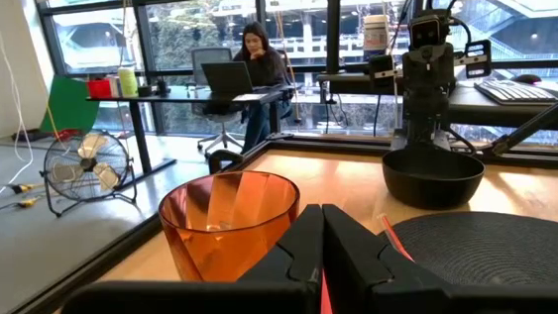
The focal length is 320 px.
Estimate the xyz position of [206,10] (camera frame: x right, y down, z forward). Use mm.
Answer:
(-780, -1583, 3500)

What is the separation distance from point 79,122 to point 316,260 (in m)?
3.657

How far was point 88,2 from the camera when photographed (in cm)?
381.3

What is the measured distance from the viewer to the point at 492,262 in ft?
1.136

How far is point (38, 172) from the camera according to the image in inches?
118.81

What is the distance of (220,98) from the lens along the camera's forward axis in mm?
2196

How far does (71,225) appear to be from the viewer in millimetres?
2113

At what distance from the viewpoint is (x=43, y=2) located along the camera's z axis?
397.4cm

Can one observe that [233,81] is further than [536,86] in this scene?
Yes

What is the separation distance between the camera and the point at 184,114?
3.790 m

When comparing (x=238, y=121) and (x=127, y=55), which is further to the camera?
(x=127, y=55)

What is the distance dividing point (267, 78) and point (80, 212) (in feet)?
5.628

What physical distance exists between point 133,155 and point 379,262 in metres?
3.408

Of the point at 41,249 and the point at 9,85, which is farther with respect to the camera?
the point at 9,85

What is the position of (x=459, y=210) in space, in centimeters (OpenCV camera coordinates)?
(27.2, 8.1, 47.2)

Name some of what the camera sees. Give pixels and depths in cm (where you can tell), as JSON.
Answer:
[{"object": "orange faceted cup", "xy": [230, 221], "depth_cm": 19.5}, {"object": "black bowl", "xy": [432, 176]}]

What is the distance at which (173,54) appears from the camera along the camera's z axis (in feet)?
12.280

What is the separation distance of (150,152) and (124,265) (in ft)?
11.017
